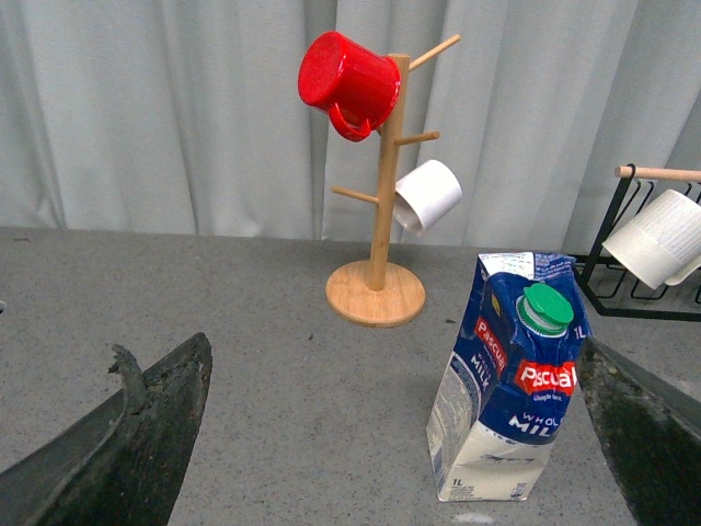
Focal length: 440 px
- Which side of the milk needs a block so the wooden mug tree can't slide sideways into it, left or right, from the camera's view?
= left
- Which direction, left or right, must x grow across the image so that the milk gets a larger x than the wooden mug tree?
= right
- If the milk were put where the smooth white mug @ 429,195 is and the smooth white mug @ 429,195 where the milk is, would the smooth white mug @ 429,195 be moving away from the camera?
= no
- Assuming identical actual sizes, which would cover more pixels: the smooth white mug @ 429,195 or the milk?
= the milk
